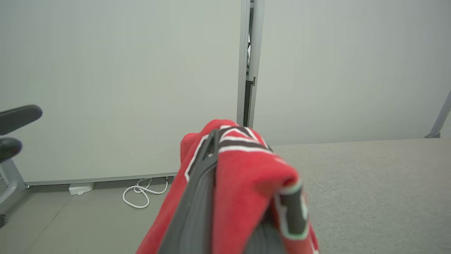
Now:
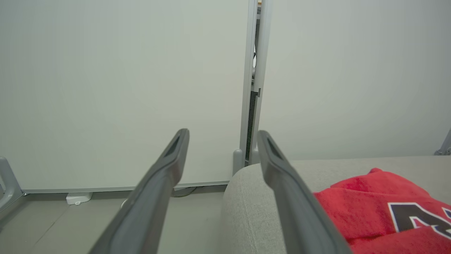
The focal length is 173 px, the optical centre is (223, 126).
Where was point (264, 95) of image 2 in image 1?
[258, 84]
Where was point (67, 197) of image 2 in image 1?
[70, 188]
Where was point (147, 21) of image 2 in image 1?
[142, 13]
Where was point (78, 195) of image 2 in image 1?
[80, 186]
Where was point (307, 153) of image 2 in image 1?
[301, 140]
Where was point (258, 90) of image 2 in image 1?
[252, 79]
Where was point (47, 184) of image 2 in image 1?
[50, 176]
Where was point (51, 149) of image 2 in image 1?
[52, 141]
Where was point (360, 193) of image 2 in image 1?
moved
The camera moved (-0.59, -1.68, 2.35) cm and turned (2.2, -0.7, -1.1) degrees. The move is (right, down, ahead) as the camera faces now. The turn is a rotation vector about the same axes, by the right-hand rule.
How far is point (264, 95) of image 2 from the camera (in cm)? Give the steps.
In image 1: (258, 84)
Lens distortion: small
With the camera's turn undone = (258, 84) rotated by (-2.2, 0.7, 1.1) degrees = (261, 92)
Shift in x = 261 - 264 = -3 px, too small to triangulate
Estimated depth: about 67.1 cm
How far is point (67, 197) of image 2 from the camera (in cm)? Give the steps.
In image 1: (70, 188)
Lens distortion: too large to triangulate
Estimated depth: about 73.4 cm
